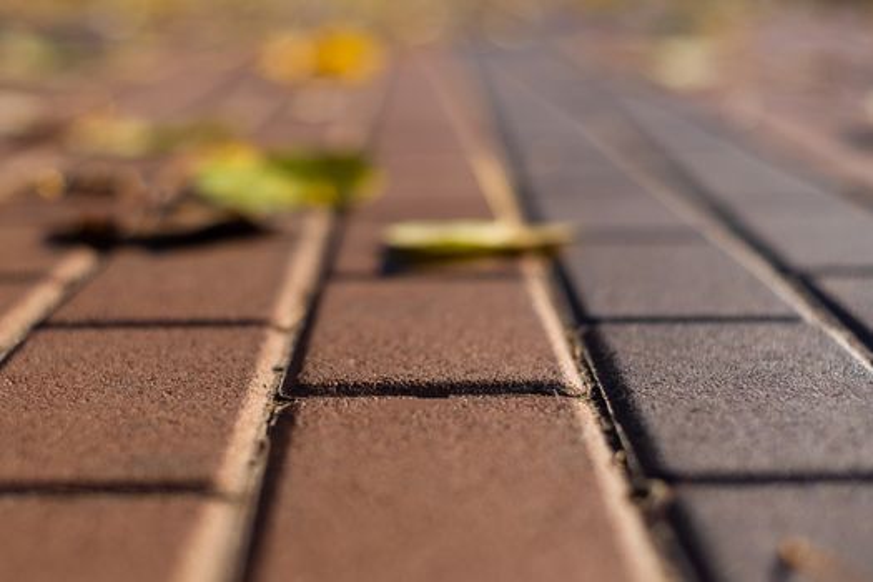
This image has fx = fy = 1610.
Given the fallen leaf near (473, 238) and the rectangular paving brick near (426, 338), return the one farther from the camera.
That would be the fallen leaf.

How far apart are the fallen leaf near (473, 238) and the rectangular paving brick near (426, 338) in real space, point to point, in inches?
~4.5 in

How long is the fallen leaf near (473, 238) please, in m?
0.091 m.

